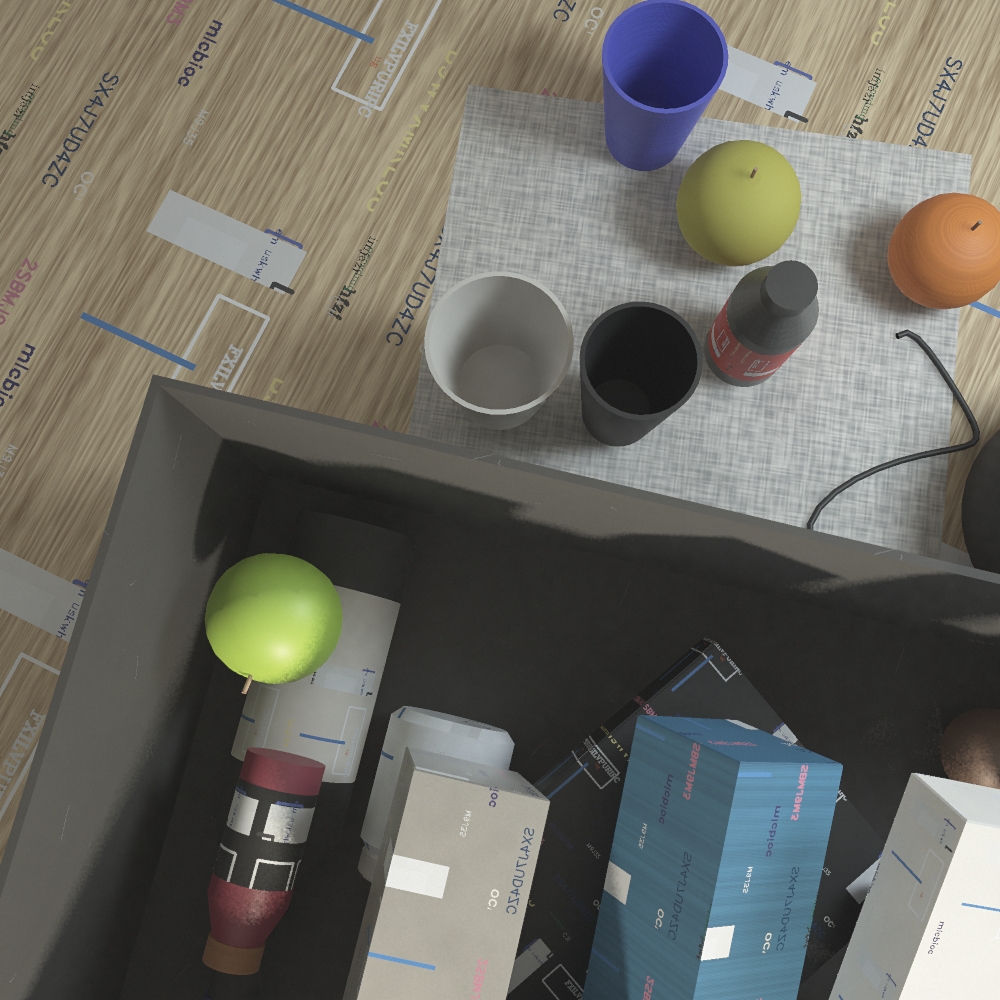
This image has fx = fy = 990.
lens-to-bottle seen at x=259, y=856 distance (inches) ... 20.2
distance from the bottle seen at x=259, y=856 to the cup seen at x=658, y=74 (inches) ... 22.0
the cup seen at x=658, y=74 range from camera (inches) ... 26.9
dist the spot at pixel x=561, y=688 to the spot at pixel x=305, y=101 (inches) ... 17.9
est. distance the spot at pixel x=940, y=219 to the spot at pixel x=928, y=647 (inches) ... 10.9
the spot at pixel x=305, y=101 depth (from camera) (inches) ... 28.2
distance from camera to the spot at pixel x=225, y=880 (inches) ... 20.2
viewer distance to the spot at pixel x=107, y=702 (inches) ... 19.0
